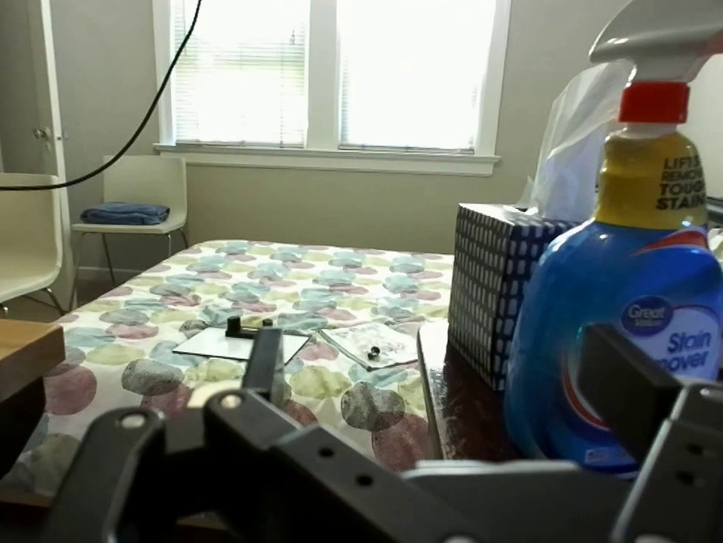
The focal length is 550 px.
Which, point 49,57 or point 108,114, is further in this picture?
point 108,114

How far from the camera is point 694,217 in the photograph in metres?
0.306

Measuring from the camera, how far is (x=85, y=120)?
307.5cm

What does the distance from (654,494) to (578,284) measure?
0.240m

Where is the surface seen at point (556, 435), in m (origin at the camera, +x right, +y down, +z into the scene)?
(0.108, 0.091, 0.312)

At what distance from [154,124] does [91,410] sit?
238.1 centimetres

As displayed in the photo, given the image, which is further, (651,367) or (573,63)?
(573,63)

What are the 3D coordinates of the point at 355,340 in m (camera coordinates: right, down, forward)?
(-0.018, 0.179, 1.428)

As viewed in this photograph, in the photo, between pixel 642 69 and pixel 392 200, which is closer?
pixel 642 69

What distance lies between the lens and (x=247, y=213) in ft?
10.514

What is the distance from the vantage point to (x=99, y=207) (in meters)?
2.787

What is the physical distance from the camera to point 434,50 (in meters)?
3.015

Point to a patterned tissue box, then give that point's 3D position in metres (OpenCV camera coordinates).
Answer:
(486, 286), at (0.097, 0.012, 0.436)

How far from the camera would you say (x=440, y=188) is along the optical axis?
3.115 m

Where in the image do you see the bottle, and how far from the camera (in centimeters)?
[553,301], 31.7 centimeters

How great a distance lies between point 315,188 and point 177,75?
1.021m

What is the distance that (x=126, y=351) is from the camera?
1.317 m

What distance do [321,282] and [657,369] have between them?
1.818 metres

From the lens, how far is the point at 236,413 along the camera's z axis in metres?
0.110
